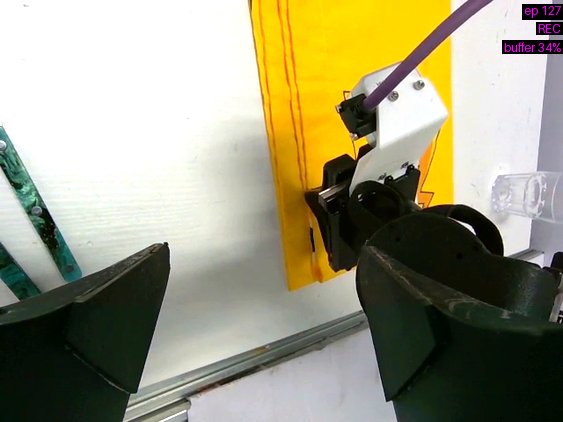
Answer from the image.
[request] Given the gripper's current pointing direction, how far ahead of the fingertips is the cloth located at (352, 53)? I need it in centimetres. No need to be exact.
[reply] 29 centimeters
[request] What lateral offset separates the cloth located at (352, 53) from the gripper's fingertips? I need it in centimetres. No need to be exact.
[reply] right: 9 centimeters
